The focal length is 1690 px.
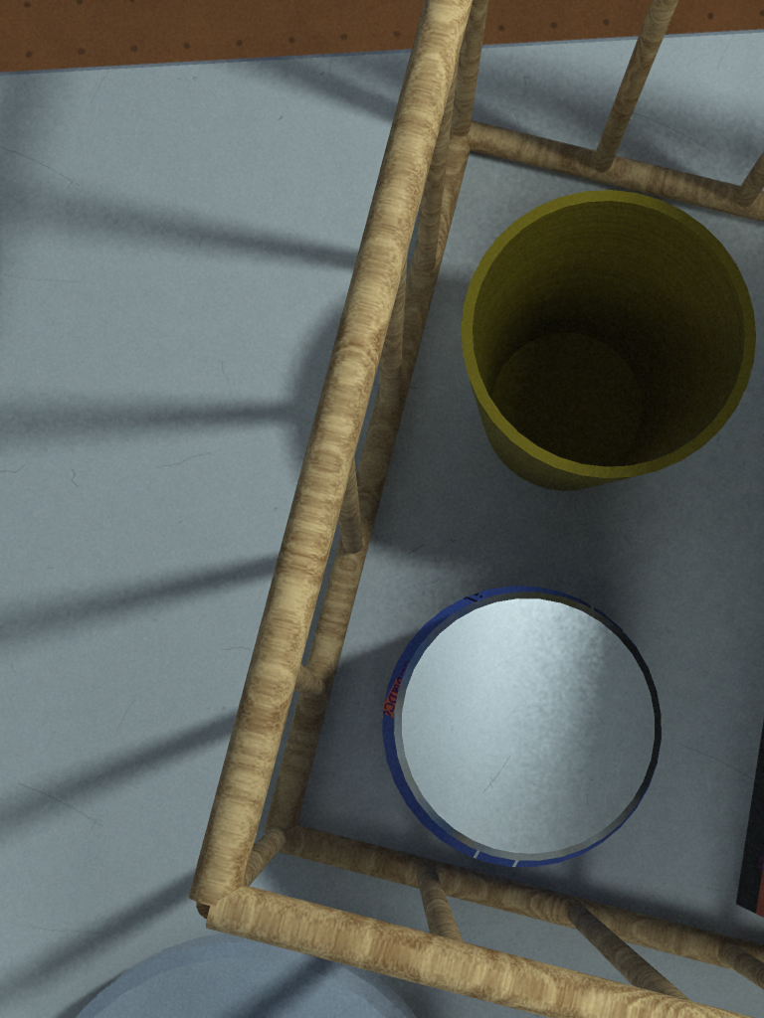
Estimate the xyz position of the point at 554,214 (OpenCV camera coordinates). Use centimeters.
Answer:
(4.6, -7.9, 45.3)

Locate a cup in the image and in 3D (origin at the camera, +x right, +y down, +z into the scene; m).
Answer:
[605, 339], at (0.072, -0.055, 0.548)

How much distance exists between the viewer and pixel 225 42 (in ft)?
4.146

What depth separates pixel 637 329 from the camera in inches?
20.68

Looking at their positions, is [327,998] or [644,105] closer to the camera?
[327,998]

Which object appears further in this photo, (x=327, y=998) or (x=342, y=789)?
(x=342, y=789)

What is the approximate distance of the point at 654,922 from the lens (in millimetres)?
522

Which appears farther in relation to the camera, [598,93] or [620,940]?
[598,93]

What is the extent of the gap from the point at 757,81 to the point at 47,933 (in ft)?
1.190

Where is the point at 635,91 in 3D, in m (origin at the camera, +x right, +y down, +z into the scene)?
(0.072, -0.119, 0.483)

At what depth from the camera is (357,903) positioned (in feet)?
1.746

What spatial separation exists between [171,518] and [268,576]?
37mm

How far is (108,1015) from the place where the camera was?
494 mm

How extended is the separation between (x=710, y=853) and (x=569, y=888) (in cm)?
4.6

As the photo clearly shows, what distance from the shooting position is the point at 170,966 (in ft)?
1.628

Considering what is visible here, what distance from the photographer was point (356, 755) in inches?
21.18

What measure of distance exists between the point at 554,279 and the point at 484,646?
0.397 ft

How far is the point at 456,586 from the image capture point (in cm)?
54.5
